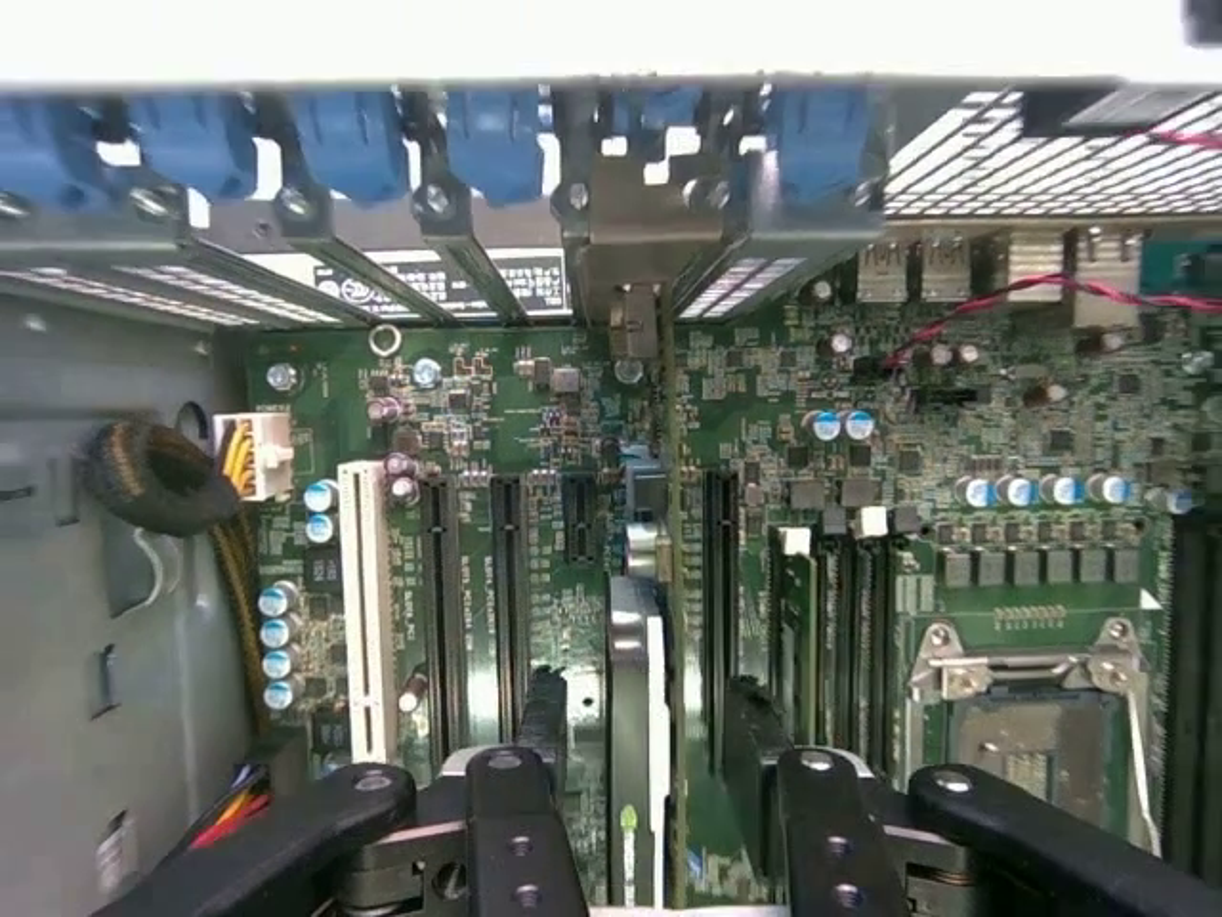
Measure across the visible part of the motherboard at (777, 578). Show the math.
Real span ≈ 27.1 cm
Opposite edges: (268, 644), (1171, 528)
Span in pixels = √((1171 − 268)² + (644 − 528)²) = 910 px
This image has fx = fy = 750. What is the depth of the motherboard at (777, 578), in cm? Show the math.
Depth = focal length × real span ÷ span in pixels = 750 × 27.1 ÷ 910 = 22.3 cm
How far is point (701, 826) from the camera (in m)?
0.229
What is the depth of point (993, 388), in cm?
22.2
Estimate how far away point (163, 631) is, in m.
0.184
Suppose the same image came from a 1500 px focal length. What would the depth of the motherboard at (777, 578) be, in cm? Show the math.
Depth = focal length × real span ÷ span in pixels = 1500 × 27.1 ÷ 910 = 44.7 cm
